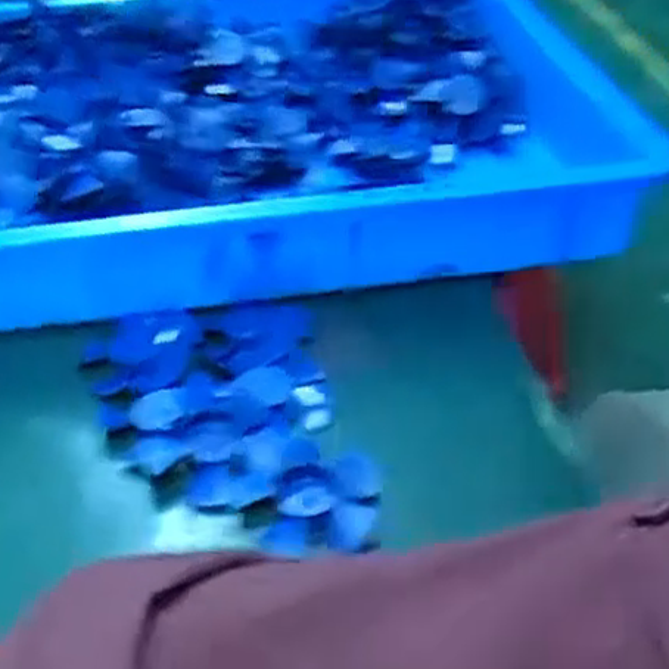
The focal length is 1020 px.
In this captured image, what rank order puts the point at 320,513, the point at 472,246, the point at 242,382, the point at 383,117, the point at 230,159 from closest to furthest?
the point at 320,513 → the point at 242,382 → the point at 472,246 → the point at 230,159 → the point at 383,117

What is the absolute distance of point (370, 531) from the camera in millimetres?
507

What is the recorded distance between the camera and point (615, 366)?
184.2cm

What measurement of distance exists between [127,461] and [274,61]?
1.316 ft

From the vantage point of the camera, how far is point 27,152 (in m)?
0.699

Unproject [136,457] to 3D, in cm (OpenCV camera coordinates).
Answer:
(-10.4, 6.4, 53.6)

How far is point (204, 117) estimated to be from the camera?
0.760 m

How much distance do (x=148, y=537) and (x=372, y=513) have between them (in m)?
0.114

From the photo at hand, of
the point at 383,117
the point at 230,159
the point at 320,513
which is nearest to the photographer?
the point at 320,513

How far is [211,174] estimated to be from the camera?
725 millimetres

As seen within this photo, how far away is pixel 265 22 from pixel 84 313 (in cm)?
35.4

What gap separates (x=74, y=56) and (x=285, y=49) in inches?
6.98

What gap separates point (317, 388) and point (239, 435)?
0.054 metres

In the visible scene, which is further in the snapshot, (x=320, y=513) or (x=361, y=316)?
(x=361, y=316)

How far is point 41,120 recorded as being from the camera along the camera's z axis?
711 mm

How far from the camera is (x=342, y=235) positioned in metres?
0.611

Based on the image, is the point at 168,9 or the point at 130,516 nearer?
the point at 130,516

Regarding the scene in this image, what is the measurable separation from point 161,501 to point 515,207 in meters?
0.272

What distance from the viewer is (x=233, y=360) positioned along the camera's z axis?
0.590 m

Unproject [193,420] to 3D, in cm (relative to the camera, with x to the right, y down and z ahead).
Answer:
(-7.5, 4.6, 54.9)

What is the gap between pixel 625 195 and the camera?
62.3 centimetres

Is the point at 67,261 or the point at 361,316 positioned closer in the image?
the point at 67,261

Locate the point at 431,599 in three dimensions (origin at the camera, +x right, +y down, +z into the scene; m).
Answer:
(0.024, 0.067, 0.268)
